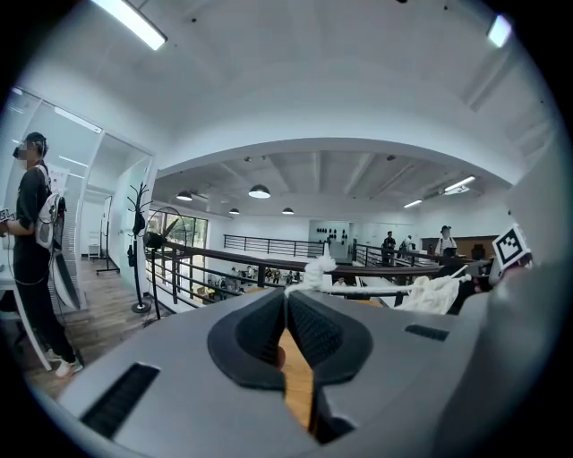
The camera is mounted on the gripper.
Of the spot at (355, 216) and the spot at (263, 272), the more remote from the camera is the spot at (355, 216).
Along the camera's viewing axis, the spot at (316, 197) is 21.3 feet out.
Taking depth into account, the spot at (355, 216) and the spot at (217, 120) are 21.4 feet apart.
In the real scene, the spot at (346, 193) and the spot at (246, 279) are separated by 20.3 feet, point to point.
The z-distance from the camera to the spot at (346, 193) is 19.7 feet.
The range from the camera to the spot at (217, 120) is 4.7 feet.
